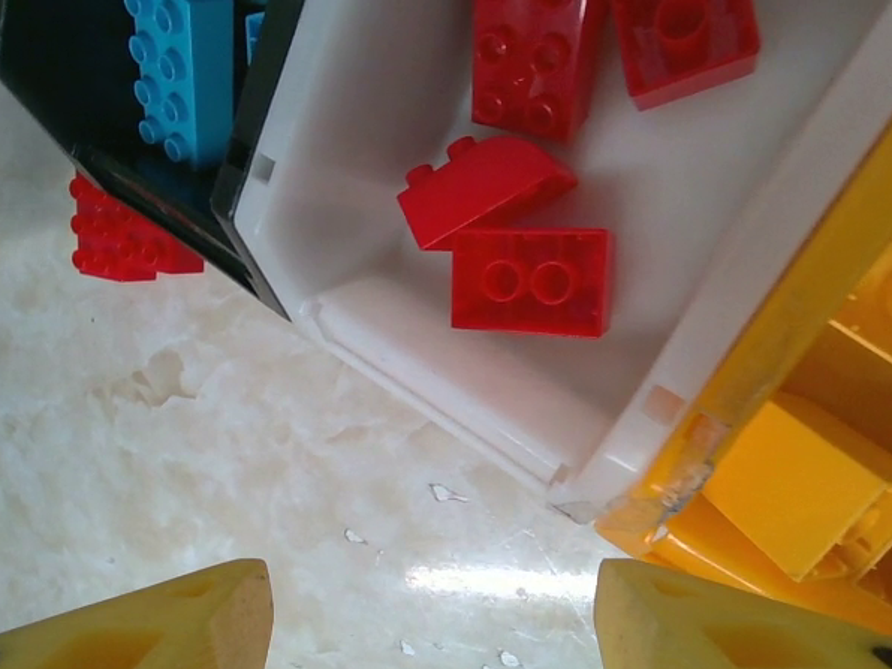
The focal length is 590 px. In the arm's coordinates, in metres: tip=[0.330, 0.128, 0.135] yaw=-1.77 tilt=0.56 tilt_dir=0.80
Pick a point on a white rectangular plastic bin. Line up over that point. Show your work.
White rectangular plastic bin: pixel (710, 186)
Where the gripper would land: (568, 447)
Error right in the picture ≈ 0.031 m
Error up in the picture ≈ 0.075 m
Picture right, in the arm's axes = (cos(yaw), sin(yaw)) = (cos(-1.77), sin(-1.77)) = (-0.198, -0.980)
Picture up, in the arm's axes = (-sin(yaw), cos(yaw)) = (0.980, -0.198)
Move = error right · picture right + error up · picture up = 0.031 · (-0.198, -0.980) + 0.075 · (0.980, -0.198) = (0.067, -0.045) m
Target = tip + move = (0.330, 0.128) + (0.067, -0.045) = (0.397, 0.083) m
Length of the move = √(0.067² + (-0.045)²) = 0.081 m
Lined up to begin with (within 0.02 m)? 0.081 ≥ 0.02, so no
